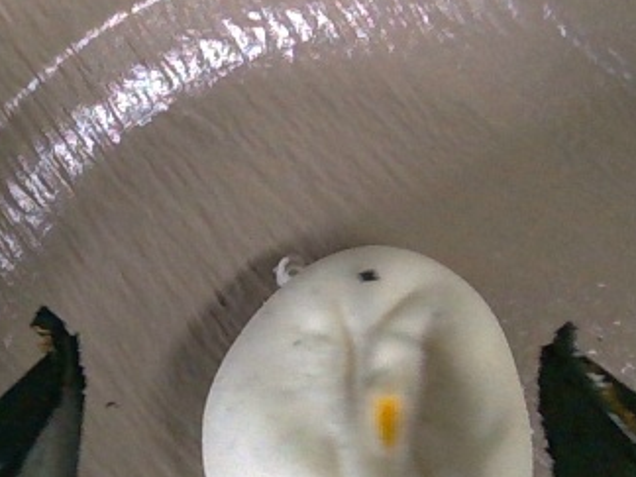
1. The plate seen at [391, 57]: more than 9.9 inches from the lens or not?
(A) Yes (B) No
B
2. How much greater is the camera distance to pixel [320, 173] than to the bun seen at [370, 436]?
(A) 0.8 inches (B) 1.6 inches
B
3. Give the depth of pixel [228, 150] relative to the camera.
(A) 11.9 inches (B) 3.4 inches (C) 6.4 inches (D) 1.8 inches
C
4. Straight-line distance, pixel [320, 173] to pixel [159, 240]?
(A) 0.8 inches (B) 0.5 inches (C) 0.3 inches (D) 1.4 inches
D
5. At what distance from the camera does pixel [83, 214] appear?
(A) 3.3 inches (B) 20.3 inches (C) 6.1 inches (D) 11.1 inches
C
